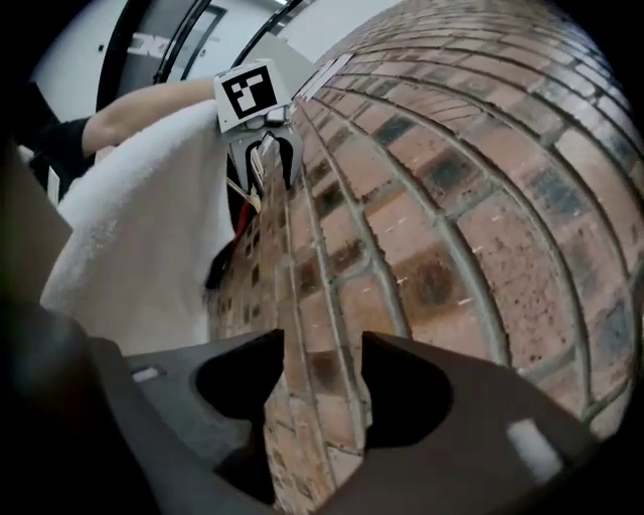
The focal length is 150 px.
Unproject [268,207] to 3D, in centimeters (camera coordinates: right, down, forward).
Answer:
(-14.5, -12.7, 37.8)

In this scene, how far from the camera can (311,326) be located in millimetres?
169

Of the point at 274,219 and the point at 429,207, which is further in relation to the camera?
the point at 274,219

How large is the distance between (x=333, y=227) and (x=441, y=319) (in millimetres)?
139

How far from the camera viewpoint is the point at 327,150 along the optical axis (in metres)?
0.231

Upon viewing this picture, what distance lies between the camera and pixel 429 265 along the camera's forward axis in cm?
9.7

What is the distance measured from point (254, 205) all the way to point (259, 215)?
1.30 inches

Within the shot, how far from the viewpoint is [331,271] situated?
0.166 m

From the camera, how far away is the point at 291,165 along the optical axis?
23.2 centimetres

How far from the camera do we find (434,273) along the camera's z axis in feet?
0.307

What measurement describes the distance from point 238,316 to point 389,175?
0.457 meters

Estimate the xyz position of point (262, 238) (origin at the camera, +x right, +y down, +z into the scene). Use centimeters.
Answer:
(-14.9, -4.1, 35.3)

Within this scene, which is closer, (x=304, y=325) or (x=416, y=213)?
(x=416, y=213)

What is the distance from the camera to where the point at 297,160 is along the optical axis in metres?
0.230

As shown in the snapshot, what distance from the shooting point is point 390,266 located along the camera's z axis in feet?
0.390

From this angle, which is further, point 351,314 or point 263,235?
point 263,235

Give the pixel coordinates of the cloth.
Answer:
(152, 232)

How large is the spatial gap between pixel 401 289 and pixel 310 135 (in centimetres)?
38.0
